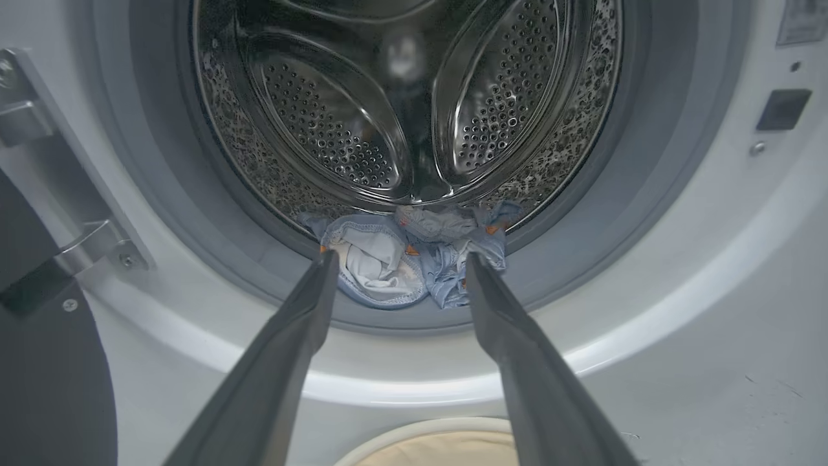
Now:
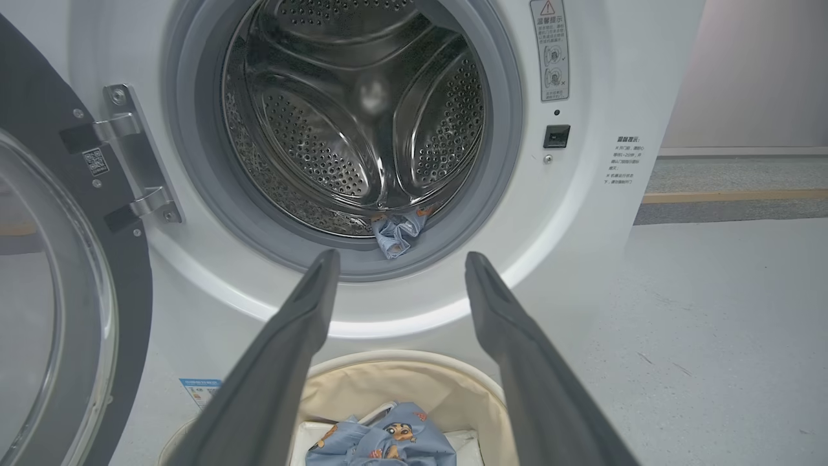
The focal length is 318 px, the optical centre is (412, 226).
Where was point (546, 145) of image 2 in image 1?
[762, 125]
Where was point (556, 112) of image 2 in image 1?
[794, 67]
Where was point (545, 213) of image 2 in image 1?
[726, 235]
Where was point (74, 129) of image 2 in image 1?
out of view
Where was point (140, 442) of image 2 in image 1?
out of view
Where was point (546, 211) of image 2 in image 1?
[729, 232]
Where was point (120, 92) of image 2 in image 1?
[6, 64]
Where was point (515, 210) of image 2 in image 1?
[679, 231]
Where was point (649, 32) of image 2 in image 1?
out of view
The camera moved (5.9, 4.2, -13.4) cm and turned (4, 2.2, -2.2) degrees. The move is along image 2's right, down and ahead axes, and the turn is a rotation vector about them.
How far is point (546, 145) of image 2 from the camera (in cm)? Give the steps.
In image 1: (762, 125)
Lens distortion: too large to triangulate
Depth by eye ≈ 30.9 cm
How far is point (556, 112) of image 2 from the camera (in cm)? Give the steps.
In image 1: (794, 67)
Lens distortion: too large to triangulate
Depth by eye ≈ 29.5 cm
